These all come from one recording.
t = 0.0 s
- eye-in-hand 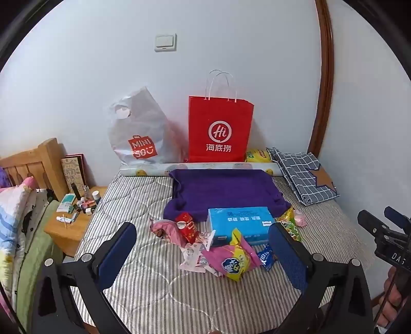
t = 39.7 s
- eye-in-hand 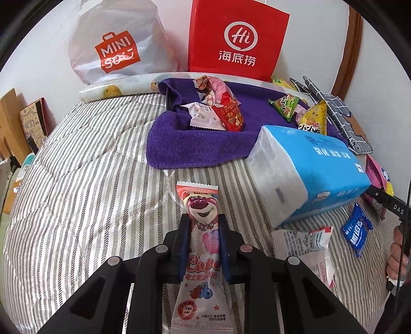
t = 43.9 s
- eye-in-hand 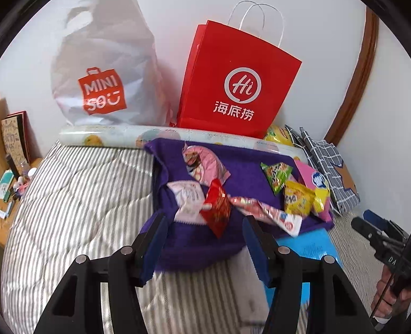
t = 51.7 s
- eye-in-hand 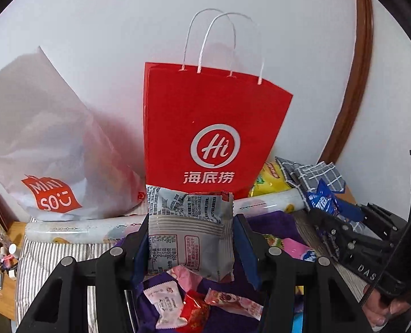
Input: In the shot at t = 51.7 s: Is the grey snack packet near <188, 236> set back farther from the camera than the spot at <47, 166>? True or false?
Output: false
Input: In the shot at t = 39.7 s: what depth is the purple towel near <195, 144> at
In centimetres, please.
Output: ~14.8 centimeters
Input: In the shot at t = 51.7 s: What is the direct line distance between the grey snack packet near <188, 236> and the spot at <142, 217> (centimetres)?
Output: ~21.0 centimeters
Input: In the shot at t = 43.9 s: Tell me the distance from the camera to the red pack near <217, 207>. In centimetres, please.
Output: ~19.5 centimeters
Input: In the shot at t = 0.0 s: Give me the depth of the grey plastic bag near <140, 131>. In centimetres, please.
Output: ~47.2 centimeters
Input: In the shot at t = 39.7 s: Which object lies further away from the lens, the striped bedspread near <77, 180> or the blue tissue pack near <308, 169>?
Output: the striped bedspread
